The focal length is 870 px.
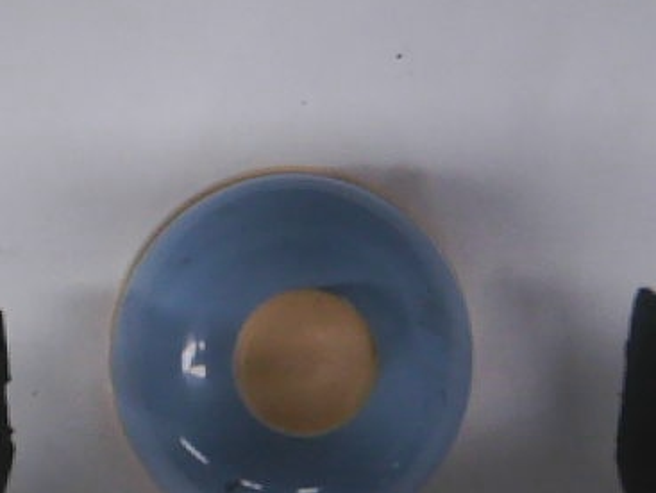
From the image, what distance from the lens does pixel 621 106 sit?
175 millimetres

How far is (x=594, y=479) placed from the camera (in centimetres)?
16.8

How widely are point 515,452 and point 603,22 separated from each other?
0.086 m

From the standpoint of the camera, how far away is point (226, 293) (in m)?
0.129

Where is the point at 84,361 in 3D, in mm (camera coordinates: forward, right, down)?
(162, -44, 21)

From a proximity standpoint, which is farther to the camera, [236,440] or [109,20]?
[109,20]

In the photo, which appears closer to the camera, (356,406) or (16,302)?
(356,406)

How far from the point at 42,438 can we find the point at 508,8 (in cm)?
12.1

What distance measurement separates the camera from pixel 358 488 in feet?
0.435

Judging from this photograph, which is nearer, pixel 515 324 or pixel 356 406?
pixel 356 406

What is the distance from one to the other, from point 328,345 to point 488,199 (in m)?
0.061

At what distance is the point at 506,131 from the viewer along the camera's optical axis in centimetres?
17.2

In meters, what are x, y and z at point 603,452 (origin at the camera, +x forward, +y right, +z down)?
(0.169, 0.051, 0.038)

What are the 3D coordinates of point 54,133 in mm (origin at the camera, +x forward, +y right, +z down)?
(164, -52, -21)

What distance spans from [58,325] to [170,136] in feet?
0.133

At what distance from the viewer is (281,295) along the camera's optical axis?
0.414 ft

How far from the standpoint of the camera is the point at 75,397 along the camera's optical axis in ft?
0.530

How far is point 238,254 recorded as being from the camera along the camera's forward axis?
5.18 inches

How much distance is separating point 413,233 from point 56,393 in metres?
0.072

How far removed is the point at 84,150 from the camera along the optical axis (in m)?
0.165
